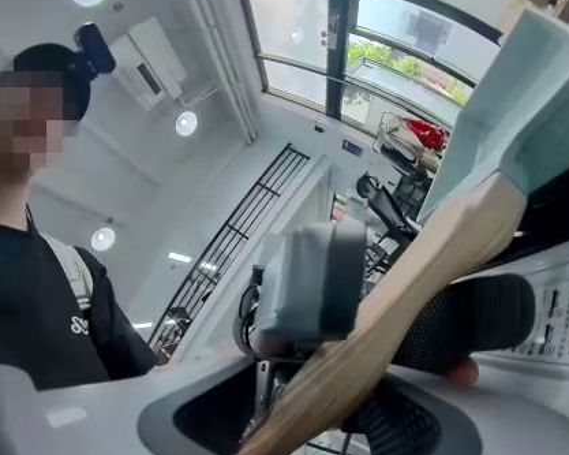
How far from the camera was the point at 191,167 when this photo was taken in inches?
225.58

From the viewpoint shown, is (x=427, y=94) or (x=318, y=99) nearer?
(x=427, y=94)

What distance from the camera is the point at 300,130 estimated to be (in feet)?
15.400

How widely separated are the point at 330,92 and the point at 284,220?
2.843m

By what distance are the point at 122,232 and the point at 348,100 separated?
637.3 centimetres

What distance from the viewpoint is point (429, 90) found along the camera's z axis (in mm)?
2626

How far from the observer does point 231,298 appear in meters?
4.289

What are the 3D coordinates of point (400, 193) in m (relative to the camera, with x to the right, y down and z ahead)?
(2.206, -0.712, 3.622)

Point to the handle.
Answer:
[414, 282]

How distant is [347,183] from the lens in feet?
17.411

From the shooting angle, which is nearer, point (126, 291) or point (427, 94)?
point (427, 94)

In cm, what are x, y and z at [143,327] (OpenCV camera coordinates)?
(-517.0, 338.4, 620.0)

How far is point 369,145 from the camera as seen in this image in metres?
3.756

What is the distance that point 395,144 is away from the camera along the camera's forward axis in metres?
2.933

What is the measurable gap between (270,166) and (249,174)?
638 mm

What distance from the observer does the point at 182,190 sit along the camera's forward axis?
569.6cm

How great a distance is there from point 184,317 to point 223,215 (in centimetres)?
284.5

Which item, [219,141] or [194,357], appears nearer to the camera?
[194,357]
